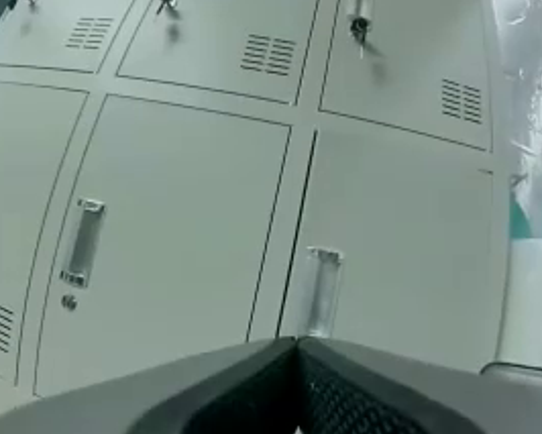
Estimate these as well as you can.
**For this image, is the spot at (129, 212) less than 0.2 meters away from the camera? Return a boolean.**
False

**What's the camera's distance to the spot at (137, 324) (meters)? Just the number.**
0.336

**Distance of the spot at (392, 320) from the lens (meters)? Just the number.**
0.325

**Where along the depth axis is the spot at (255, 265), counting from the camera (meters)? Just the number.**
0.340

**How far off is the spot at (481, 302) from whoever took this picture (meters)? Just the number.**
0.331

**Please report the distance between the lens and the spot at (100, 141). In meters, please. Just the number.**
0.353

